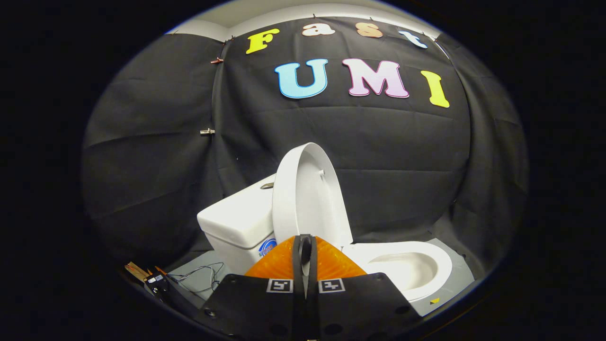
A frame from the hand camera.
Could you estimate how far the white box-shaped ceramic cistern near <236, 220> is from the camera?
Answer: 164 mm
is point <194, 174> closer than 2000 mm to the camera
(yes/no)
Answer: yes
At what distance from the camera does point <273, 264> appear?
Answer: 90 mm
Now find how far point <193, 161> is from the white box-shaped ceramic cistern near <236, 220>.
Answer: 874 mm
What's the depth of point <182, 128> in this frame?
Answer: 659 mm
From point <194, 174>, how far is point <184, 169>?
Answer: 81 mm
